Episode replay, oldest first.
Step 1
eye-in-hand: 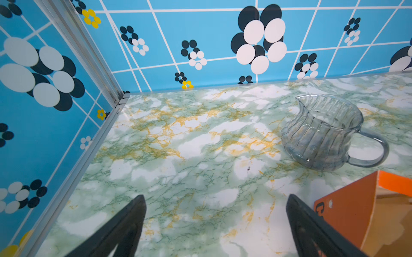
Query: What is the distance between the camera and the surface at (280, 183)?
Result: 24.8 centimetres
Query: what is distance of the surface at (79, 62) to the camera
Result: 37.8 centimetres
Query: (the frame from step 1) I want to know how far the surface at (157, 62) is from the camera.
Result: 43.3 centimetres
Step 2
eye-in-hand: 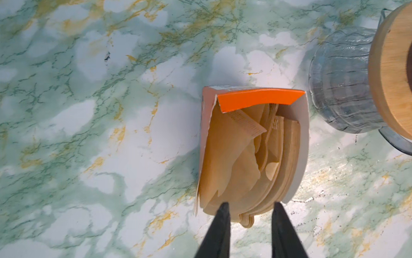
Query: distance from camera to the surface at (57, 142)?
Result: 23.7 centimetres
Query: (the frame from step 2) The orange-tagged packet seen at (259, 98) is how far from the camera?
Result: 11.8 centimetres
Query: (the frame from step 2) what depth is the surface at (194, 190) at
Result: 24.3 centimetres
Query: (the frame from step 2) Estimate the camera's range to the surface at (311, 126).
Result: 23.0 centimetres
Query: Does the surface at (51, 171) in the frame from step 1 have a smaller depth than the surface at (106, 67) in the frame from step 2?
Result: No
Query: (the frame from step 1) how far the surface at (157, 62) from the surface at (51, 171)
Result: 33.9 centimetres
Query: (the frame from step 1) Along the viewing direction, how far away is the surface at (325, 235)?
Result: 6.3 centimetres
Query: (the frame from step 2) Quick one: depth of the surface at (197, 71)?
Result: 22.3 centimetres
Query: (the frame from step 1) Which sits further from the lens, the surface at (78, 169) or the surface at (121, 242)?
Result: The surface at (78, 169)
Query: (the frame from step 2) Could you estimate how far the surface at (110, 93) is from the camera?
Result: 22.8 centimetres
